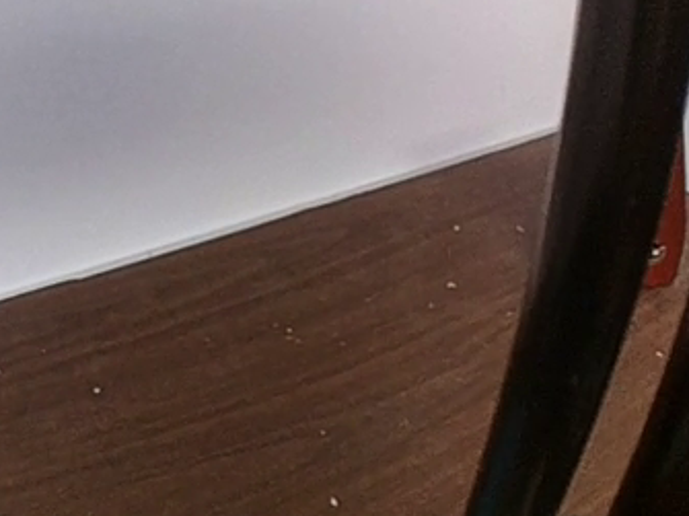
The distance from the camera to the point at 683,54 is 0.065 m.
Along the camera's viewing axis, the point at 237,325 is 0.501 m out.
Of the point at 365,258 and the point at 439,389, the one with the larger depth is the point at 365,258.
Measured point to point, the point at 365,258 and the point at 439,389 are 0.161 m apart.
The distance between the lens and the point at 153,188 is 0.570 m.
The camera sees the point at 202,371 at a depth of 0.460 m.
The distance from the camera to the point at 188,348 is 0.479 m.
